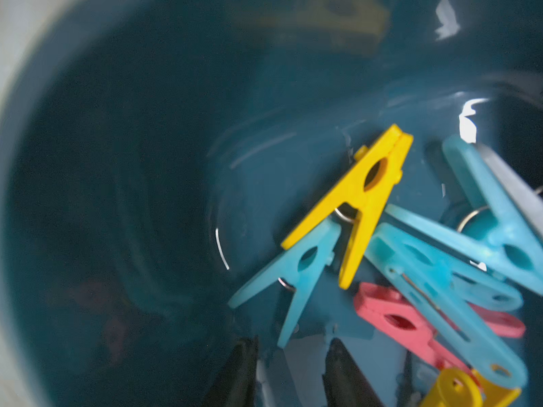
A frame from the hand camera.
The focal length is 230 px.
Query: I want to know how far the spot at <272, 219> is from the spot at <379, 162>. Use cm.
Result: 4.4 centimeters
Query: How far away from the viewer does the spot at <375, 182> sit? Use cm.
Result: 7.5 centimeters
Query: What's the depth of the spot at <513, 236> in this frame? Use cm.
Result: 6.7 centimeters
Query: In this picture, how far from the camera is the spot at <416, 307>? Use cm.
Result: 7.8 centimeters
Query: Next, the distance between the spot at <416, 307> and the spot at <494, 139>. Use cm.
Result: 5.8 centimeters
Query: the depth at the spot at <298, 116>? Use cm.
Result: 8.2 centimeters
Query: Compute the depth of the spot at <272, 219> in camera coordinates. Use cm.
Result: 9.2 centimeters
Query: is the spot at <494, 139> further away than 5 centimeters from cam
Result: yes
